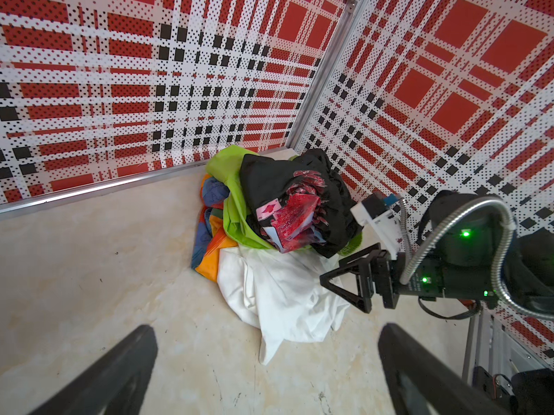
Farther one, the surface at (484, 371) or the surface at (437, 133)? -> I'd go with the surface at (437, 133).
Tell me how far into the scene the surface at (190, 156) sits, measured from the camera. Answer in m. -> The depth is 0.625 m.
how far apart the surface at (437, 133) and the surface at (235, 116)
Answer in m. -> That's roughly 0.538 m.
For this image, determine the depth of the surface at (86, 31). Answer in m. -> It's 0.320 m away.
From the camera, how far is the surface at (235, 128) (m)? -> Looks like 0.679 m.
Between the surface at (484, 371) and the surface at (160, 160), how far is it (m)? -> Around 0.847 m, point to point.
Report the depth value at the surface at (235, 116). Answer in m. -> 0.648 m from the camera.
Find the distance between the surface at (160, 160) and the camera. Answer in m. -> It's about 0.570 m away.
